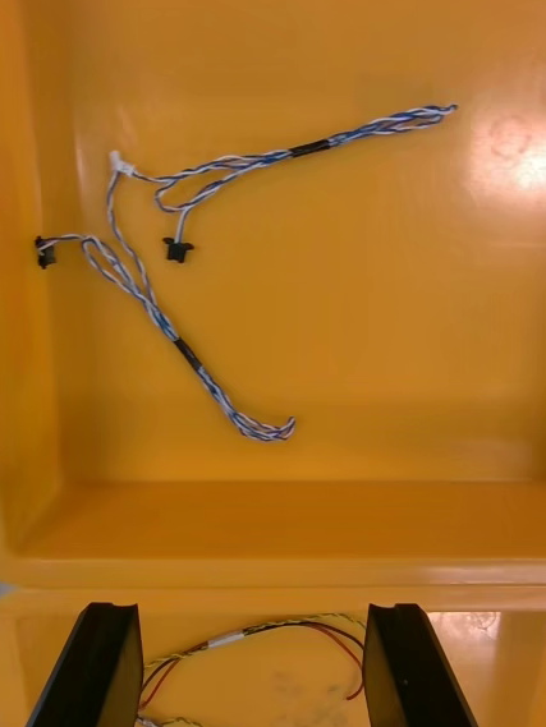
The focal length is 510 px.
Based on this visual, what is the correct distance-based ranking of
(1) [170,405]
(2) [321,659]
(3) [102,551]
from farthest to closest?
(2) [321,659]
(1) [170,405]
(3) [102,551]

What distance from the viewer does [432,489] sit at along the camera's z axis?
11.29 inches

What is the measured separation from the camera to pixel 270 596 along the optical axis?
22.9 centimetres

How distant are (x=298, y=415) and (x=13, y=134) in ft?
0.63

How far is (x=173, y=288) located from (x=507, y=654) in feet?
1.03

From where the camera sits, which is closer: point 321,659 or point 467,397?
point 467,397

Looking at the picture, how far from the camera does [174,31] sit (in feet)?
0.74

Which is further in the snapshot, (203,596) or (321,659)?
(321,659)

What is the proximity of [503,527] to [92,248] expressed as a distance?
0.25 m

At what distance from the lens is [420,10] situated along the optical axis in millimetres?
230

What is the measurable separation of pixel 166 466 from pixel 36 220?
14.4 centimetres

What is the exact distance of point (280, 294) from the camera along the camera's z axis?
0.26 metres

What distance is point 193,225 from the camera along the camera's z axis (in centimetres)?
24.6

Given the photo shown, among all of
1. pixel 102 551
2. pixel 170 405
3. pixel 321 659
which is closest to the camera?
pixel 102 551

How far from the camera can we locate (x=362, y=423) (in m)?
0.28

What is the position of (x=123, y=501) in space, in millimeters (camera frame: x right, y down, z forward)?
(-79, 73, 263)

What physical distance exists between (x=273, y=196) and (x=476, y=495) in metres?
0.20

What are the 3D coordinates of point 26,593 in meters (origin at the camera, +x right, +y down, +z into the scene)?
(-0.111, 0.104, 0.220)

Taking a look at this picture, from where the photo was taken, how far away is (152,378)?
26.5 centimetres

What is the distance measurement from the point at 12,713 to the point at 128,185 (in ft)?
0.86

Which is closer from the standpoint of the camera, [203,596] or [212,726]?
[203,596]

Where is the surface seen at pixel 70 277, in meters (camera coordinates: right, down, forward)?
(-0.101, -0.043, 0.249)

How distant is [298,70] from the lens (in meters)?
0.23
